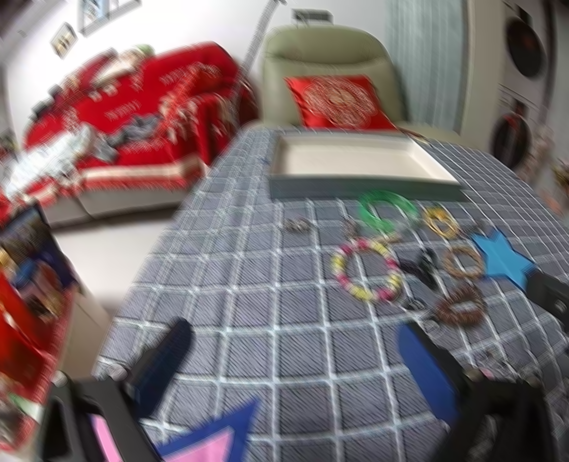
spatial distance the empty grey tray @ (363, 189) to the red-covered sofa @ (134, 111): 1.724 m
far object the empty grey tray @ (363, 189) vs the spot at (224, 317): the empty grey tray @ (363, 189)
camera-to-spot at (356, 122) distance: 0.912 m
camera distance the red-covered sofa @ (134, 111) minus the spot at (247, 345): 1.138 m
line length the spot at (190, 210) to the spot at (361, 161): 0.299 m
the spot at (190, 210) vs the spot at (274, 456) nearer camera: the spot at (274, 456)
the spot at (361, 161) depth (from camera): 0.411 m
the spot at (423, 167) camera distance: 0.402 m
